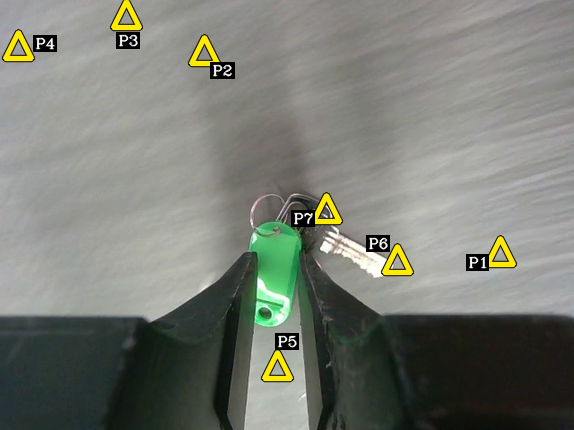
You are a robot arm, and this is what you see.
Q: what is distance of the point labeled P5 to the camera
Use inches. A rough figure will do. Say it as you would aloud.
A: seven inches
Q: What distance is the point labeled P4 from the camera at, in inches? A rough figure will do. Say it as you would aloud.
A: five inches
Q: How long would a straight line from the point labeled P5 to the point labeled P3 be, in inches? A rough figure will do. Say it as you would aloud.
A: six inches
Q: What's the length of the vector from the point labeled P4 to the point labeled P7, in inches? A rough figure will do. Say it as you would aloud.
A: five inches
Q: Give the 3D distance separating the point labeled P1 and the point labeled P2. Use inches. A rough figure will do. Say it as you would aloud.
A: six inches
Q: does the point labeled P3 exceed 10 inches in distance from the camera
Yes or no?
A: no
